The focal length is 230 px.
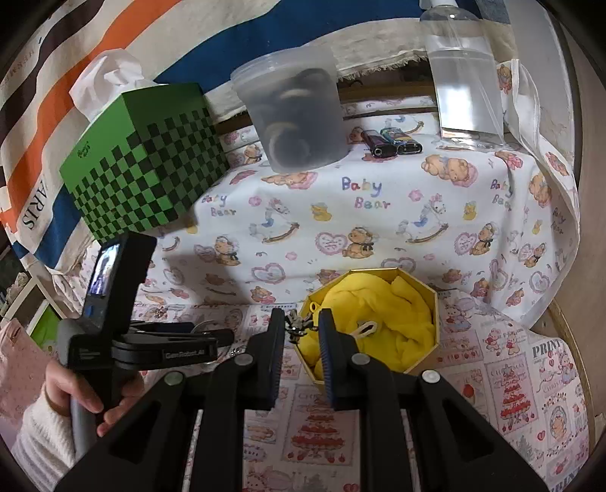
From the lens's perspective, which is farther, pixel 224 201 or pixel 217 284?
pixel 217 284

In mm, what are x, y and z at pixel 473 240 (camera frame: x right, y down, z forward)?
(162, -14, 174)

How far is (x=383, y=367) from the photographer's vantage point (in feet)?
0.232

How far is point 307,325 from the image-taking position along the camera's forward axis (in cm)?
12.9

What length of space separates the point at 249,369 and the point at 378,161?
0.533 feet

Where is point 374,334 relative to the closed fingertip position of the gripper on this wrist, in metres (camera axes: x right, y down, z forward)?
(0.062, 0.032, 0.056)

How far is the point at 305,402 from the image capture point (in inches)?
6.48

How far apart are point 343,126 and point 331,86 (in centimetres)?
4.1

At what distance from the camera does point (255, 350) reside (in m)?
0.085

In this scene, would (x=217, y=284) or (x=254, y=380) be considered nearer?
(x=254, y=380)

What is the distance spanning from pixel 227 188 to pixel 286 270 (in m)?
0.100

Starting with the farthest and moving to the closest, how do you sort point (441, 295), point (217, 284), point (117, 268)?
point (217, 284) > point (441, 295) > point (117, 268)

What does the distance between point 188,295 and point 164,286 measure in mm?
37

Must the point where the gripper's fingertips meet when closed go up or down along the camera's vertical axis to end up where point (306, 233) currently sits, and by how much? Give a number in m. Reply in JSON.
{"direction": "up", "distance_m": 0.056}

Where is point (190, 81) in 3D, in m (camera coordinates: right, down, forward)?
(-0.135, -0.212, 0.200)

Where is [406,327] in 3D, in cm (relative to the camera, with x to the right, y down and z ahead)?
(8.7, 6.0, 17.2)

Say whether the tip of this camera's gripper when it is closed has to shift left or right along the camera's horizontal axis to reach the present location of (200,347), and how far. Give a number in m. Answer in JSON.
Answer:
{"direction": "left", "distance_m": 0.074}

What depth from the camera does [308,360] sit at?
0.544 ft

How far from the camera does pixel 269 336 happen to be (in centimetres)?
9.3

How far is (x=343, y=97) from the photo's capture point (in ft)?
0.768

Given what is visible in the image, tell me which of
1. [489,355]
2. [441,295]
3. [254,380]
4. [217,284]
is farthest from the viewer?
[217,284]

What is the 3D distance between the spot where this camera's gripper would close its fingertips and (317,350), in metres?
0.062

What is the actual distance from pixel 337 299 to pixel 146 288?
0.926 ft

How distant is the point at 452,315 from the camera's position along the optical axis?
7.54 inches

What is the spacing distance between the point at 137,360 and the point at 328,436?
14.4 centimetres

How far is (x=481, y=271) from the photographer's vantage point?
0.637 feet

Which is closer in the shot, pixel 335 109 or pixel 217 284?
pixel 335 109
